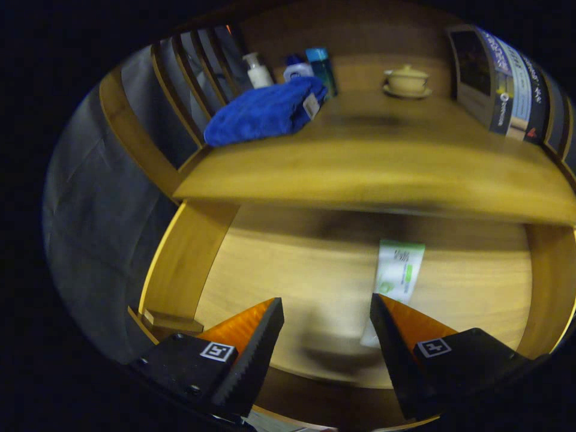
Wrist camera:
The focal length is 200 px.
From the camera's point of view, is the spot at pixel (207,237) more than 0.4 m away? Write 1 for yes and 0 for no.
0
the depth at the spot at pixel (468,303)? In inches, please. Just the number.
5.3
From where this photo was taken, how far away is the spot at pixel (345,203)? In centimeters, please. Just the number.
14.0
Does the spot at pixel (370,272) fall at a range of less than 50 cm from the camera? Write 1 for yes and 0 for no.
1
